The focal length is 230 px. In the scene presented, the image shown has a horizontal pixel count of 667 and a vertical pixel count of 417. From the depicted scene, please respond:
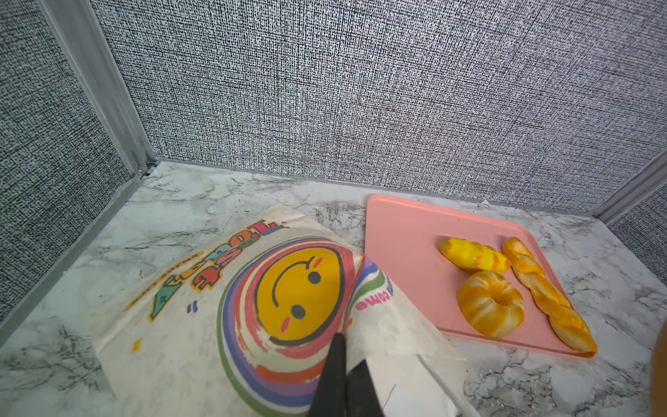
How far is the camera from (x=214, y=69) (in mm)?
418

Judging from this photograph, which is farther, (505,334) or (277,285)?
(505,334)

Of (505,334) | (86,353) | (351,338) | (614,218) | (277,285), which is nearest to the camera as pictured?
(351,338)

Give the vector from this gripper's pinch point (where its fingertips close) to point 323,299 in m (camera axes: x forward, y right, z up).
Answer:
(0.028, -0.009, 0.009)

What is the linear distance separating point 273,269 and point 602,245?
0.796 m

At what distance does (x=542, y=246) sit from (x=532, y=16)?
0.420m

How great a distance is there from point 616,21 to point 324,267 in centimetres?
61.8

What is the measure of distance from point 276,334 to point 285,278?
2.8 centimetres

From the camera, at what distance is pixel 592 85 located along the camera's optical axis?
451 millimetres

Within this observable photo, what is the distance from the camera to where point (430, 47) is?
406 millimetres

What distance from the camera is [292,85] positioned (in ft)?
1.447

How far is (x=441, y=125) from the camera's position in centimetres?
50.0

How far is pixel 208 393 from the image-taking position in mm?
111

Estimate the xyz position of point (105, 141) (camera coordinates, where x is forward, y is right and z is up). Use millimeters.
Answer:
(436, -447, 128)

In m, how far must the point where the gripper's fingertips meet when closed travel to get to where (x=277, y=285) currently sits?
0.054

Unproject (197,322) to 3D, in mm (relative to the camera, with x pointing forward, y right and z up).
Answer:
(134, -84, -58)

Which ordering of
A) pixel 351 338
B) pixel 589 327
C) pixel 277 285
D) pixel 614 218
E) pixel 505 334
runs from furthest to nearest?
pixel 614 218 > pixel 589 327 > pixel 505 334 > pixel 277 285 > pixel 351 338

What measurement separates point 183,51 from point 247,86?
0.106m

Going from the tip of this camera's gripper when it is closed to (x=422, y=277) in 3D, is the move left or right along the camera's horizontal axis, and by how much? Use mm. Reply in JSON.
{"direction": "right", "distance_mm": 140}

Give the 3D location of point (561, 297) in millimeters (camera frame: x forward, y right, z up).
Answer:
(387, 365, -131)

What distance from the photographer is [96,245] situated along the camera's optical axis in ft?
1.133

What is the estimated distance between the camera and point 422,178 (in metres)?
0.585

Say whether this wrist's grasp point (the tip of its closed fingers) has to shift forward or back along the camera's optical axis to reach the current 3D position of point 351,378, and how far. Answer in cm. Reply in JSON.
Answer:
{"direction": "back", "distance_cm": 2.6}

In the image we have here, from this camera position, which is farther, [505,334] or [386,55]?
[386,55]

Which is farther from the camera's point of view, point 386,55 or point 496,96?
point 496,96

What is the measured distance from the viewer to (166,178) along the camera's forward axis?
1.500ft

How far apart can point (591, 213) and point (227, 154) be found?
100.4 cm
